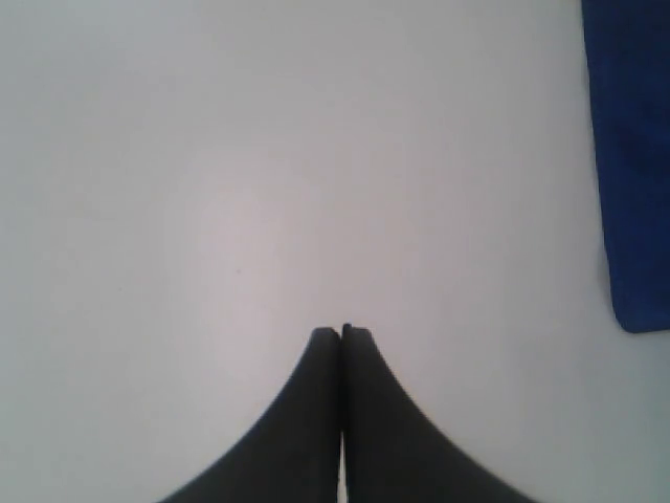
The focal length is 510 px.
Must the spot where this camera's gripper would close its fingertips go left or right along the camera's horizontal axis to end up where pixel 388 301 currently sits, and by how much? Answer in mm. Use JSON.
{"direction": "right", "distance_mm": 32}

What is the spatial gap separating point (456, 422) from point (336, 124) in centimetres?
19.4

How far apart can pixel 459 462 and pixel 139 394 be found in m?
0.30

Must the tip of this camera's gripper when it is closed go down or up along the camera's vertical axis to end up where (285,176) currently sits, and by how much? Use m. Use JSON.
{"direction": "up", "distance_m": 0.065}

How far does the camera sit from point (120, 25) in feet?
1.17

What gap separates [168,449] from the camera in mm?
317

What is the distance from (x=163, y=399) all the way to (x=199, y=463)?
0.144 ft

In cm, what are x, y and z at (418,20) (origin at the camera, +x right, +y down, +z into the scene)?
(5.4, -13.2, 33.0)

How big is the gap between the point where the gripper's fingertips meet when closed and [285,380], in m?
0.21

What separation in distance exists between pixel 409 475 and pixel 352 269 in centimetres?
25.3

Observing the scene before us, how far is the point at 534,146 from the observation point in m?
0.31

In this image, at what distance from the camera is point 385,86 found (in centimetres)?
32.8

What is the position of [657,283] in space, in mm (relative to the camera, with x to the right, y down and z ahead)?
(181, 31, 290)

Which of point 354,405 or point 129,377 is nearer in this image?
point 354,405

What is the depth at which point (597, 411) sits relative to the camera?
290mm

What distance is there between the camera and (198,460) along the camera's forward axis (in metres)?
0.31

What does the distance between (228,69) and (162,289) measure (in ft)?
0.49

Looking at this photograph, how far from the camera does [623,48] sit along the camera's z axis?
303 mm

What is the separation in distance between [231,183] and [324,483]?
0.934 ft

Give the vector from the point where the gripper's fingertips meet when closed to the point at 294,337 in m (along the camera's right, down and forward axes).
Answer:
(-0.025, 0.035, 0.197)

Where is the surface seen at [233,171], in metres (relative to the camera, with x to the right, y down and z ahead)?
(-0.064, -0.037, 0.334)

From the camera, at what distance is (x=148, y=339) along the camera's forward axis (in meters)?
0.33

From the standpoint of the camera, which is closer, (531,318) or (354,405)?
(354,405)

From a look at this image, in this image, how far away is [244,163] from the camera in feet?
1.10
